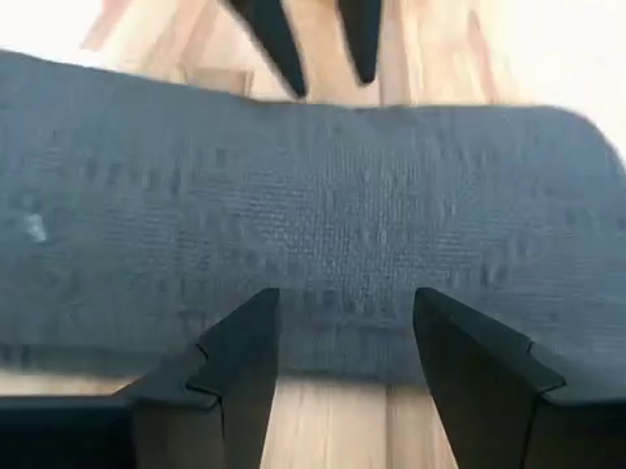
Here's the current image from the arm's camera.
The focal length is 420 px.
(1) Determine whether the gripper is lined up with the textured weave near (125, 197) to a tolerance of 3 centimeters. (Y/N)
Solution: N
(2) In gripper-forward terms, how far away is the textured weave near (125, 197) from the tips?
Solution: 0.020 meters
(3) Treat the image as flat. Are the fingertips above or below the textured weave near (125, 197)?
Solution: below
